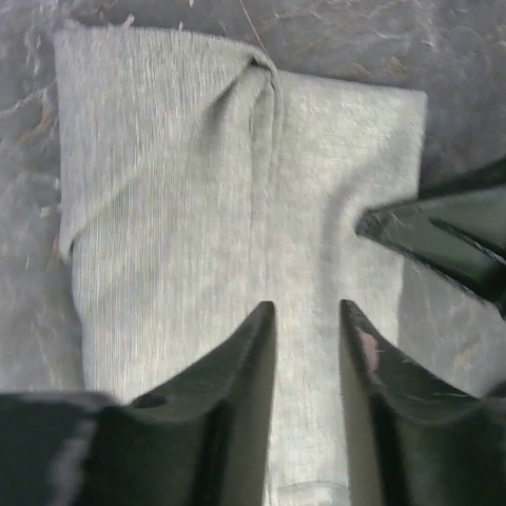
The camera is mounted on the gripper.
[INFO] the cloth at <231, 157> side relative to gripper (left/right): left
[INFO] distance from camera to the cloth at <231, 157>: 7.9 in
